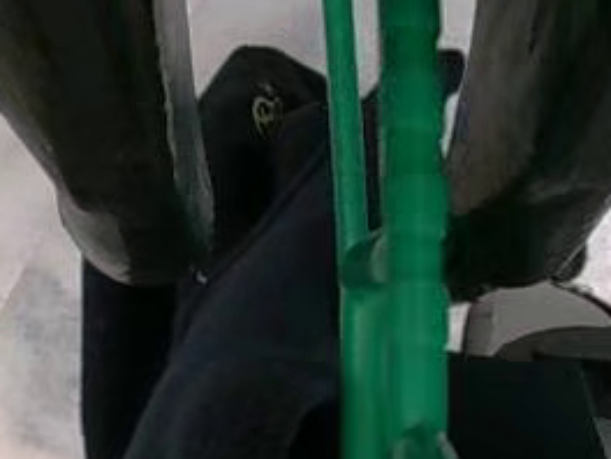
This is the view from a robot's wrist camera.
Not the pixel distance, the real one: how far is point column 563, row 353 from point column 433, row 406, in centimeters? 37.2
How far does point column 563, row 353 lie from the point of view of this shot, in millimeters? 423
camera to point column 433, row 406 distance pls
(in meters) 0.070
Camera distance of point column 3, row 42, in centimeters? 6.4
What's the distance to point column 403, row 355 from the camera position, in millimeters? 71
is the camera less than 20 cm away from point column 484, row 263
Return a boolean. true
